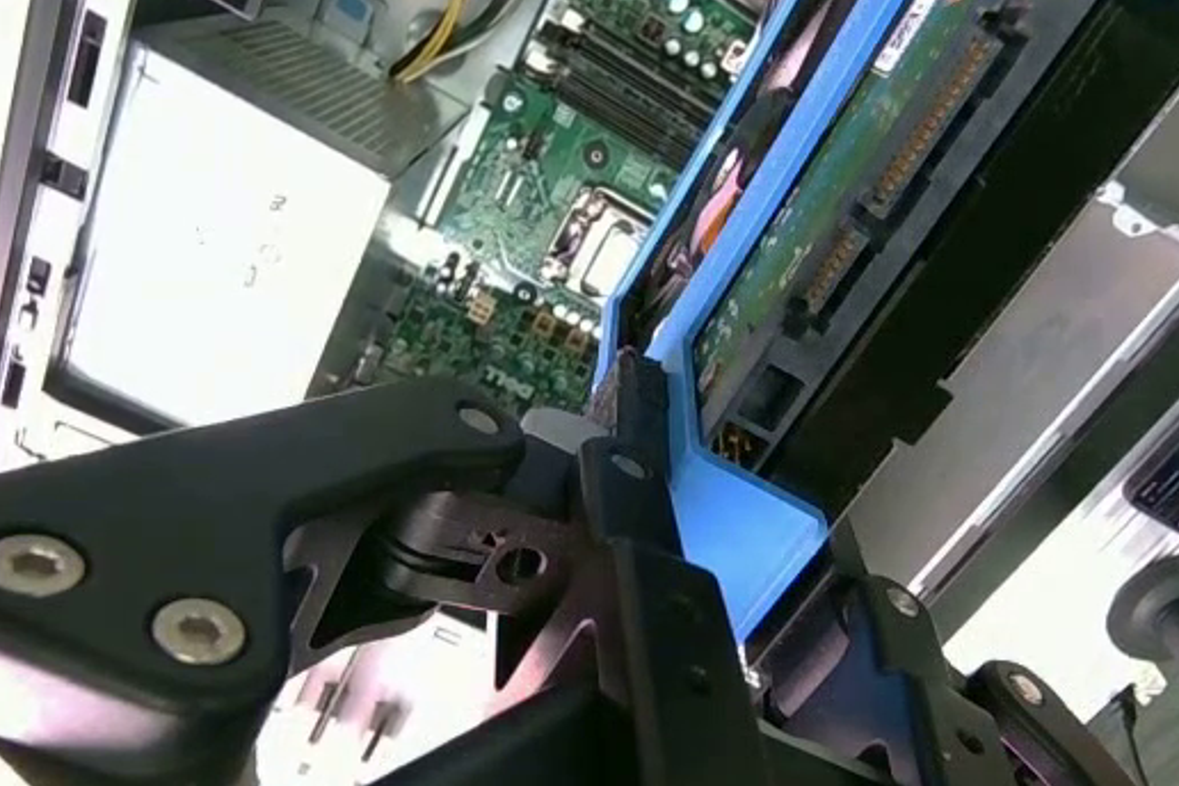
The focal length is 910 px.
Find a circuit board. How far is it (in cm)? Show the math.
Position in the image: (544, 165)
Edge pixels: (500, 273), (591, 123)
Span in the image = √((591 - 500)² + (273 - 123)²) = 175 px
Real span ≈ 8.1 cm
Distance from the camera = focal length × real span / span in the image = 910 × 8.1 / 175 = 42.1 cm
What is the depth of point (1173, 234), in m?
0.302
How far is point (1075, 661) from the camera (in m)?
0.589
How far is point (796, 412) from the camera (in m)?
0.129
